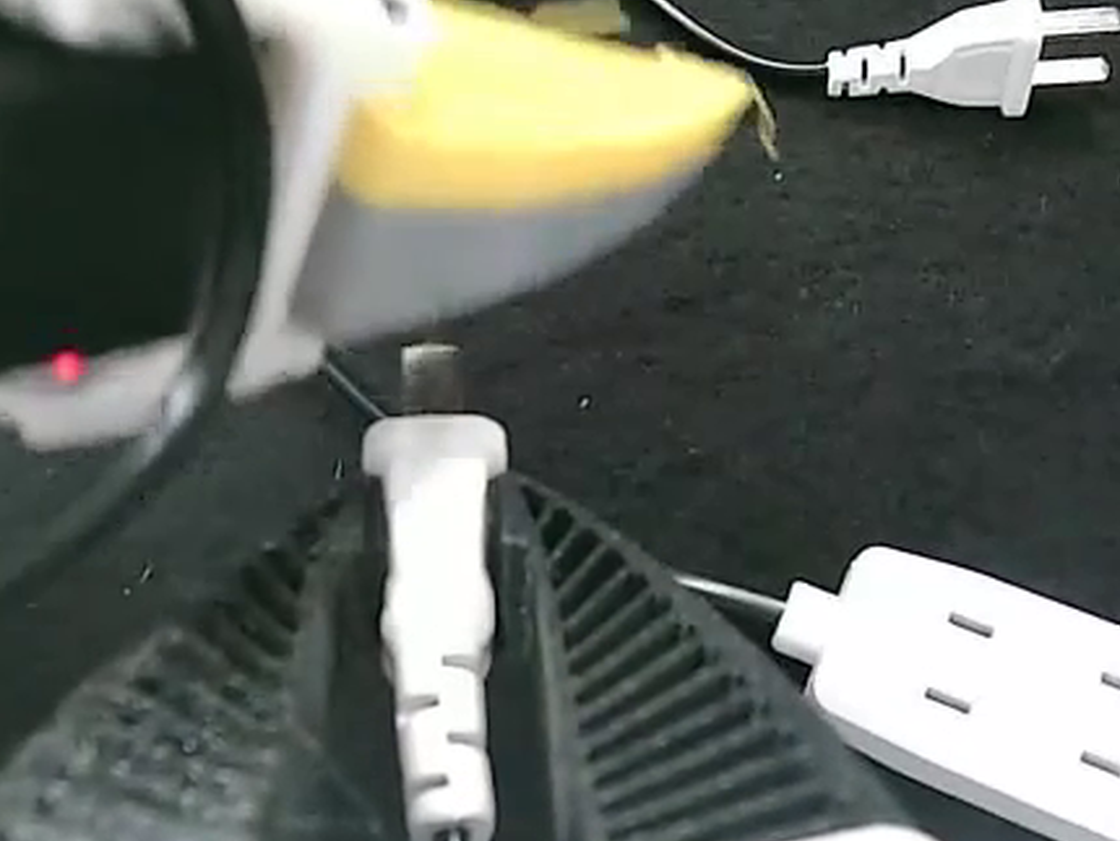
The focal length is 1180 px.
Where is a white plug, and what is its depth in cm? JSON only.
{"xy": [436, 623], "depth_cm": 11.5}
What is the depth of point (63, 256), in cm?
8.8
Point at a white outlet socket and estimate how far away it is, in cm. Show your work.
Pixel: (993, 701)
Edges: (944, 792), (1025, 589)
Span in the image = sqrt((1025 - 944)^2 + (792 - 589)^2) = 219 px
Physical span ≈ 3.2 cm
Distance from the camera = focal length * physical span / span in the image = 1180 * 3.2 / 219 = 17.2 cm
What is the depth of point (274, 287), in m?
0.10
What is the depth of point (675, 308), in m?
0.22
